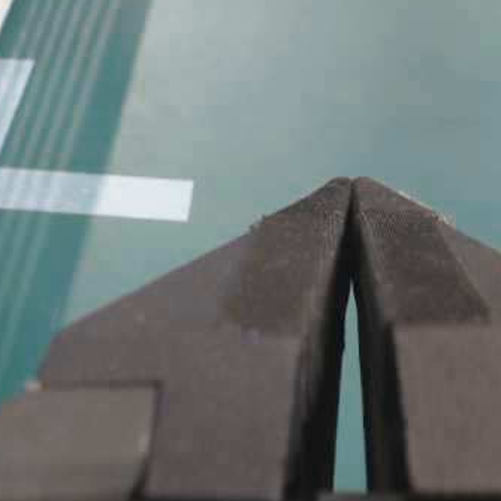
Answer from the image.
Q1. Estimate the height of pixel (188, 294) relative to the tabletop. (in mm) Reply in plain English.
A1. Its height is 179 mm.

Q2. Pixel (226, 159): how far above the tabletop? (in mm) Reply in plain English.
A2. Its height is 0 mm.

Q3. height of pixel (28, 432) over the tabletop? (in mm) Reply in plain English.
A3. It's 189 mm up.

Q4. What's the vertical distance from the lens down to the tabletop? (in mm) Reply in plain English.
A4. It's 247 mm up.

